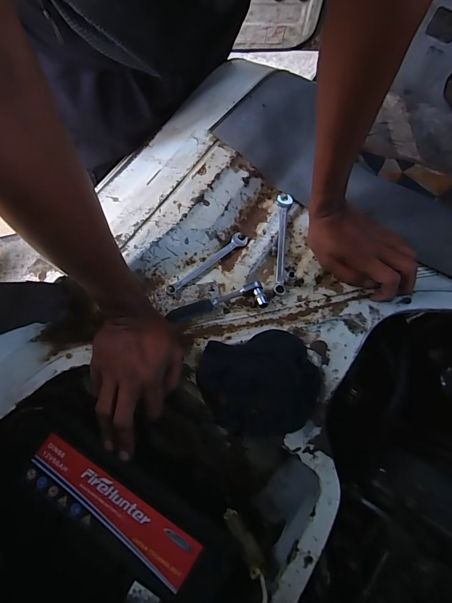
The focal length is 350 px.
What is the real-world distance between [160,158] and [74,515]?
1.542 feet

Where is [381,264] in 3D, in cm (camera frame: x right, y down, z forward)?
(19.0, -4.5, 43.2)

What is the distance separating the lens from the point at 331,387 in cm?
44.3

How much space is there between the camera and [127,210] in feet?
1.59

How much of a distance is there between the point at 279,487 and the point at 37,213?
45.8cm

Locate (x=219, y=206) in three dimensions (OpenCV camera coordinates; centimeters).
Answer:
(-1.0, -13.5, 49.5)

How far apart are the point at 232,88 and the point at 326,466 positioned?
1.851 ft

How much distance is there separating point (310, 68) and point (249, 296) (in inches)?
59.30

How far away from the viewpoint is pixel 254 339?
1.510 feet

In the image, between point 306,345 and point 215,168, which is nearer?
point 306,345

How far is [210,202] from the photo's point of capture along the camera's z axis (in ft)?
1.61

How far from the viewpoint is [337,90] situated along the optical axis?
0.34 m

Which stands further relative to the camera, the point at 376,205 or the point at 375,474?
the point at 376,205

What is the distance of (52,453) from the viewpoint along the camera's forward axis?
383mm

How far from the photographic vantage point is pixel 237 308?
482mm

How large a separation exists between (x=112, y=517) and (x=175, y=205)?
1.250 ft

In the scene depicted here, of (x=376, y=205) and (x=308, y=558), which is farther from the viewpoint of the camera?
(x=376, y=205)

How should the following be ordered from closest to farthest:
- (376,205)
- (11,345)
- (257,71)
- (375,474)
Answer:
(11,345) < (375,474) < (376,205) < (257,71)

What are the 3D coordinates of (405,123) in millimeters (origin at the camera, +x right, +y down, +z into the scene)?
(421, -417, 825)

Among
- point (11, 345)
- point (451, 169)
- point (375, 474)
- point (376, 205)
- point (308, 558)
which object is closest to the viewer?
point (308, 558)

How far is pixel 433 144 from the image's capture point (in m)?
0.79

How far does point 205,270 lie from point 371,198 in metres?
0.26

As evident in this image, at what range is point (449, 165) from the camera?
791mm
